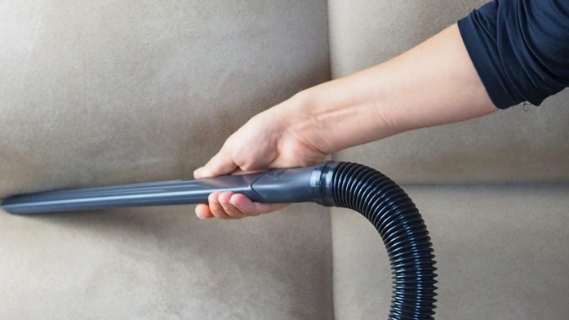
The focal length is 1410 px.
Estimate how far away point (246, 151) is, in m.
1.340
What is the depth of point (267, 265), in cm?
140.6
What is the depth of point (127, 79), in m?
1.350
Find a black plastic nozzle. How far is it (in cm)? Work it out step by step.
Pixel: (184, 191)
Edge pixels: (2, 206), (328, 180)
Apparent span = sqrt((328 - 2)^2 + (206 - 180)^2) = 327 px
Physical span: about 30.3 cm
Distance from the camera = focal length * physical span / apparent span = 1410 * 30.3 / 327 = 130.7 cm
